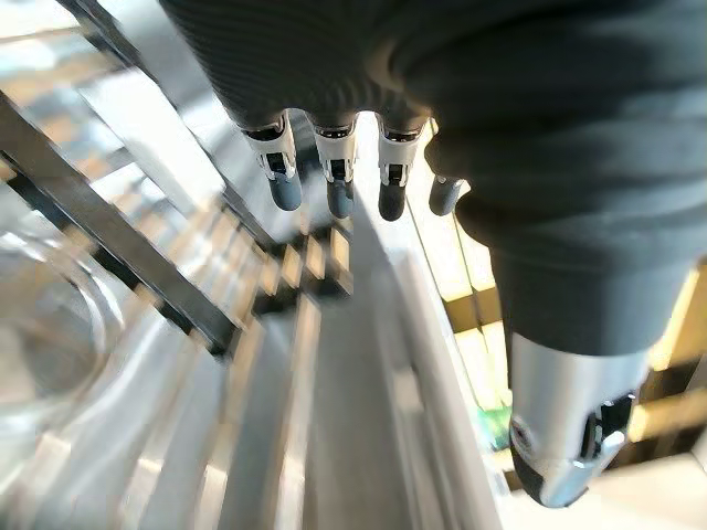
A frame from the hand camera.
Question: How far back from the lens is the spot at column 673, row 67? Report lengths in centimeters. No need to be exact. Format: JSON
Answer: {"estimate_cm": 4}

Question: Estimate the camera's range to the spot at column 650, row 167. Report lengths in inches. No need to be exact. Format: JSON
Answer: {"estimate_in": 2}

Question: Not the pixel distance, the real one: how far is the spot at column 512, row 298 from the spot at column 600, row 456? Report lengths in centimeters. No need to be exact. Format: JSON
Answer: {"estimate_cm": 4}

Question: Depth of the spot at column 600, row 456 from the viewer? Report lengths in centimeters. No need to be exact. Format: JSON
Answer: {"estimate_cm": 7}

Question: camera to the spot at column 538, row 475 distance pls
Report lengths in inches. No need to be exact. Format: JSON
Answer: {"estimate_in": 3}

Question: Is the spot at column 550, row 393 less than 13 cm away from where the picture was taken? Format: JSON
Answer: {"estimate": true}

